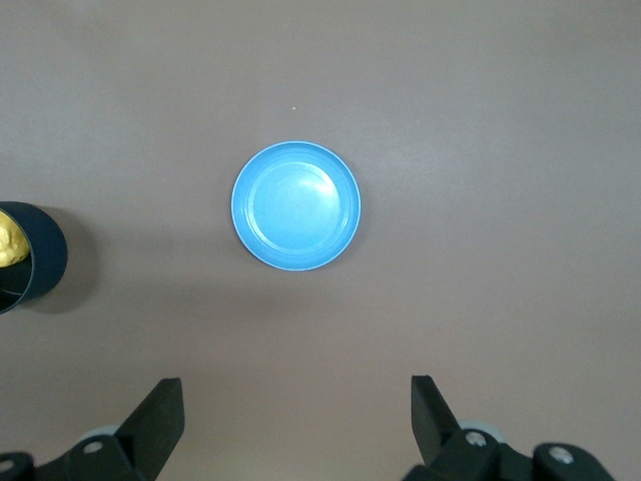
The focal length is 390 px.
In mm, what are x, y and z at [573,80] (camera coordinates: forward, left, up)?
(590, -385, 248)

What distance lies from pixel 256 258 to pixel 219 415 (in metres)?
0.282

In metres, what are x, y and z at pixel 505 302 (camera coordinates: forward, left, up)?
(0.635, -0.300, -0.099)

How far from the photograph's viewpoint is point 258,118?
1.962ft

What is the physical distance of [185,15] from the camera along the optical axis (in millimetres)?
579

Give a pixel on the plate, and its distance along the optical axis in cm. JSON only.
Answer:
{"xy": [297, 205], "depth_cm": 60.7}

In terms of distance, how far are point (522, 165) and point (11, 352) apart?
89.4cm

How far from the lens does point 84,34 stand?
1.911 ft

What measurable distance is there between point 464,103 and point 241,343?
523mm

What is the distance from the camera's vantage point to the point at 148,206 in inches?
24.24

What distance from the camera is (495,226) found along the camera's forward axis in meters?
0.619

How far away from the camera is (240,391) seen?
65.6 centimetres

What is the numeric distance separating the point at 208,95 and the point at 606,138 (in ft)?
2.045

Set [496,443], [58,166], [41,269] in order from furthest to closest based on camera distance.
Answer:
1. [58,166]
2. [41,269]
3. [496,443]

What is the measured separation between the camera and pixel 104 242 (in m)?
0.623

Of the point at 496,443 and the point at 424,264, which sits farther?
the point at 424,264

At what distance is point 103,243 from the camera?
623mm

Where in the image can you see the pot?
[29,257]

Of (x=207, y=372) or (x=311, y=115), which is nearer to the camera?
(x=311, y=115)
